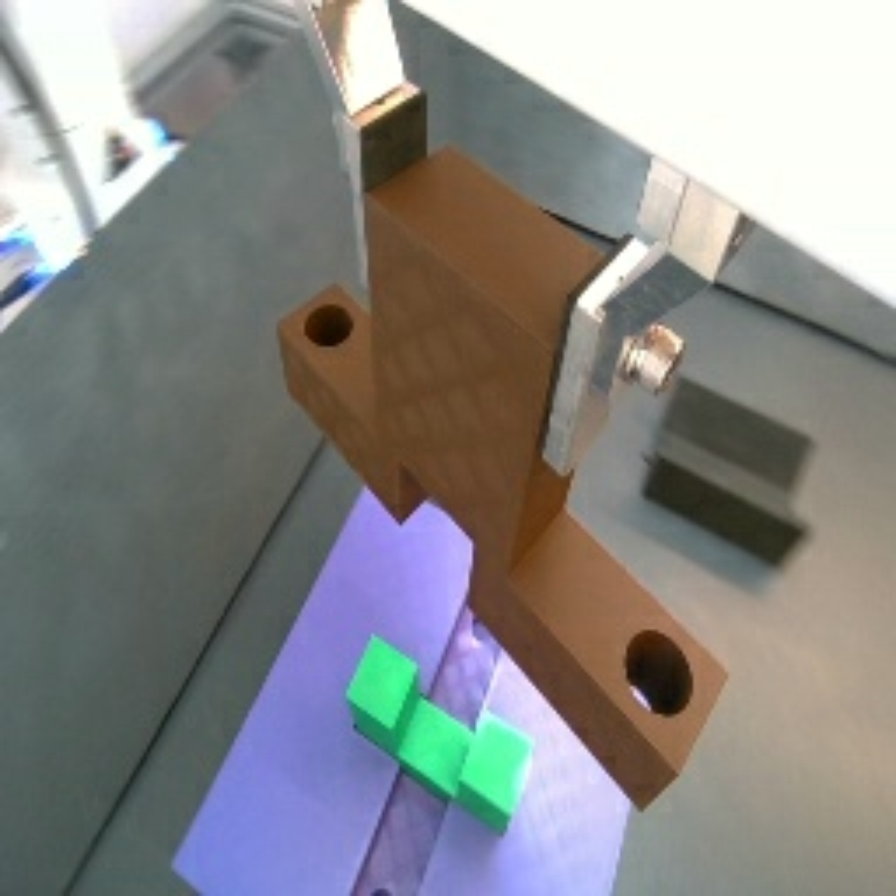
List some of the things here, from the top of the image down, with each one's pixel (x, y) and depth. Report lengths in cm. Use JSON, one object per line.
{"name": "green plastic block", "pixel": [383, 698], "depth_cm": 30.1}
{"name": "green plastic block", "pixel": [432, 750], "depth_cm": 33.1}
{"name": "green plastic block", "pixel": [491, 782], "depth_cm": 28.3}

